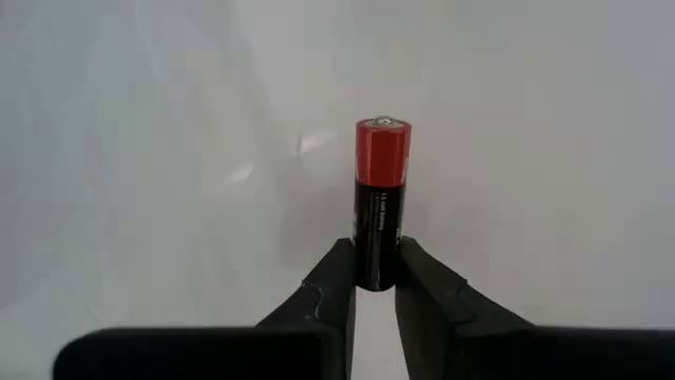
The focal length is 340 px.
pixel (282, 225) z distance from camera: 0.177 m
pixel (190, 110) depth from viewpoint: 0.180 m
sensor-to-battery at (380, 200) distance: 0.087 m
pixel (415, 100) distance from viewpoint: 0.165 m
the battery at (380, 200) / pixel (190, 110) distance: 0.137 m
